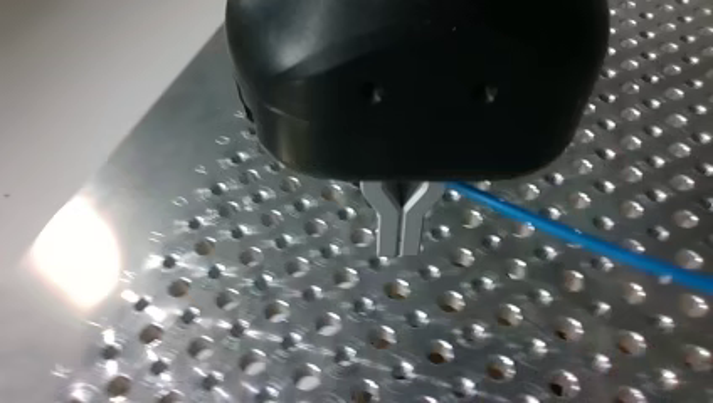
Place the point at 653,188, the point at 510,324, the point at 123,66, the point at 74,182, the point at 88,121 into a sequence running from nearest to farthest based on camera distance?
1. the point at 510,324
2. the point at 653,188
3. the point at 74,182
4. the point at 88,121
5. the point at 123,66

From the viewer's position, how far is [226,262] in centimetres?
20.2

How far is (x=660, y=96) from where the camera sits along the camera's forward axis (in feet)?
0.81

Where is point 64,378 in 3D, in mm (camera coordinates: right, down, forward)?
(-102, 55, 175)

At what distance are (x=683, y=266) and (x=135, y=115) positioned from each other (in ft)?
0.87

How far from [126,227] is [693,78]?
27.7 cm

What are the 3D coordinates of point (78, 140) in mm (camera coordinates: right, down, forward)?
(-146, -40, 263)

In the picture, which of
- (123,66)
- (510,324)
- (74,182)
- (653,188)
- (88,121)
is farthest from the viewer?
(123,66)

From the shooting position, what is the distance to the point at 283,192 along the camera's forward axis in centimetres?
22.4

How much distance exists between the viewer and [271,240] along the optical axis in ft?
0.68

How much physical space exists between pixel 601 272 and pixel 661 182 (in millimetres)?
57

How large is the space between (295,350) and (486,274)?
0.08 meters

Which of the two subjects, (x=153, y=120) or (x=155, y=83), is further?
(x=155, y=83)

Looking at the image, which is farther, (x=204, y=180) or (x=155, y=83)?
(x=155, y=83)

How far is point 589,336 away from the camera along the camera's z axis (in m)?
0.17

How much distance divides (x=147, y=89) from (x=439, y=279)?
20.1cm

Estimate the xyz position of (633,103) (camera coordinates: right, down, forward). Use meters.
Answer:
(0.130, -0.055, 0.246)

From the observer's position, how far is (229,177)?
0.761ft

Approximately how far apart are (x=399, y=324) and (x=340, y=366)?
0.03 meters

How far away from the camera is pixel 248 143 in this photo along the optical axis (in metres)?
0.24

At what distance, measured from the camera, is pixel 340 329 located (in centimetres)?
18.1

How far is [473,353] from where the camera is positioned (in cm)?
17.3

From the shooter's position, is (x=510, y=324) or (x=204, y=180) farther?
(x=204, y=180)
